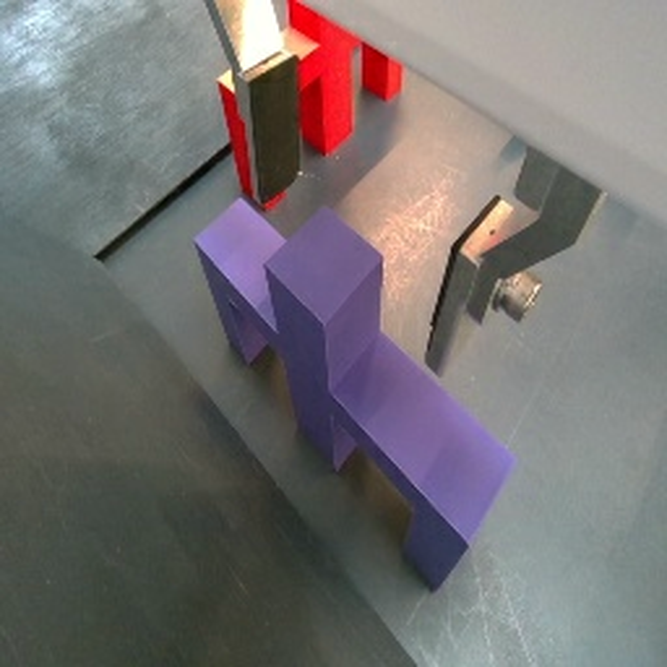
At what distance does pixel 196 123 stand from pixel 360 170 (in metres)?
0.129

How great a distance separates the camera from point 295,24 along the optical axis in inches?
10.75

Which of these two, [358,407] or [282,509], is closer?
[358,407]

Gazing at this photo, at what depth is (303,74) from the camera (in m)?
0.268

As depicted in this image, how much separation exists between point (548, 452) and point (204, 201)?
260 mm

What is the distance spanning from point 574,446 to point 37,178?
1.136ft

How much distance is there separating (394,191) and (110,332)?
20.2cm

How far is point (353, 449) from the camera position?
0.717 ft

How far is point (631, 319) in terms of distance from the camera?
24.2 centimetres

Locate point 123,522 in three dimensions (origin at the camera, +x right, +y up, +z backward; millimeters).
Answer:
(-71, -49, -142)

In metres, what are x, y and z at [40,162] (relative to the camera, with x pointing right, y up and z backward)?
(-0.188, 0.086, -0.266)

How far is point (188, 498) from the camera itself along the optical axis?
0.547 ft

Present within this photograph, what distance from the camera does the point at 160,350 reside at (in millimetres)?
237

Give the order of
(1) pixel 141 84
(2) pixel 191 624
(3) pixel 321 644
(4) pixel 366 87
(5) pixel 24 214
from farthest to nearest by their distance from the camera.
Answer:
(4) pixel 366 87
(1) pixel 141 84
(5) pixel 24 214
(3) pixel 321 644
(2) pixel 191 624

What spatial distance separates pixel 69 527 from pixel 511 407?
0.208 metres

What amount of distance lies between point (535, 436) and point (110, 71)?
1.067 ft

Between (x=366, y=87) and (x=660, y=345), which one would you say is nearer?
(x=660, y=345)

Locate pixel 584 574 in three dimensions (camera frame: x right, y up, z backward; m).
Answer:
(0.119, -0.082, -0.186)

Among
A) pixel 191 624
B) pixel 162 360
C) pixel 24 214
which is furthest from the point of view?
pixel 24 214

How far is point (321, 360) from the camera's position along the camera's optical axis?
14.8 centimetres

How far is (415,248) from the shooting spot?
0.276 m

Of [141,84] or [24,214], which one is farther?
[141,84]

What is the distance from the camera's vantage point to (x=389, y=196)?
29.9 centimetres
